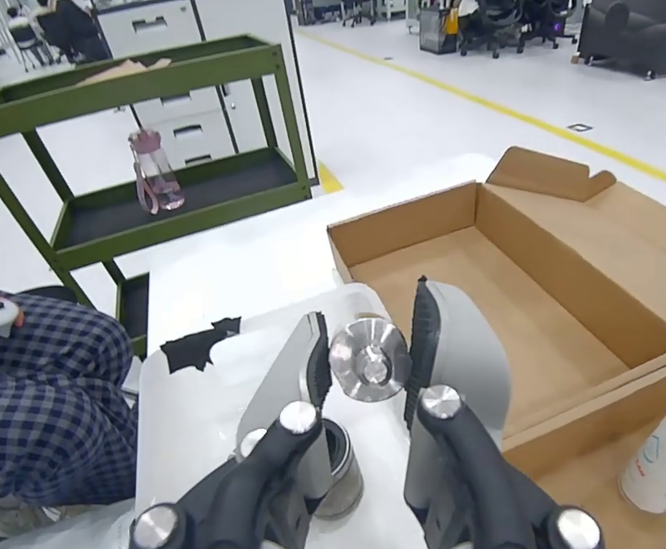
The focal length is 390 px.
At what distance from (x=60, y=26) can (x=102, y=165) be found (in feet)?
9.64

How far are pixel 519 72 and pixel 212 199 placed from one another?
3.23m

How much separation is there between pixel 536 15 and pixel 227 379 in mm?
4723

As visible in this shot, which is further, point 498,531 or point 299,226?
point 299,226

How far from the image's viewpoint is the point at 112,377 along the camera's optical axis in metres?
0.69

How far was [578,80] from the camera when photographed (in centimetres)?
294.6

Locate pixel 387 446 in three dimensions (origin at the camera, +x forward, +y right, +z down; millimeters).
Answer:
(325, 44, 150)

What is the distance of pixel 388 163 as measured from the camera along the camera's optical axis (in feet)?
7.32

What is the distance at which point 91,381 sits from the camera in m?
0.65

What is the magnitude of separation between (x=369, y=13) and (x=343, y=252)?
6.19 metres

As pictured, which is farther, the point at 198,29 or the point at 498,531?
the point at 198,29

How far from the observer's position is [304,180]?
3.642ft

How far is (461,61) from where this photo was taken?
3.80 m

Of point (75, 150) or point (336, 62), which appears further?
point (336, 62)

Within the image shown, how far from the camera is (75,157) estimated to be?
10.041ft

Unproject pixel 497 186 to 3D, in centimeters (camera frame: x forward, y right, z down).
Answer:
(50.9, 21.3, -11.7)

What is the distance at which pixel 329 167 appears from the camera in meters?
2.31
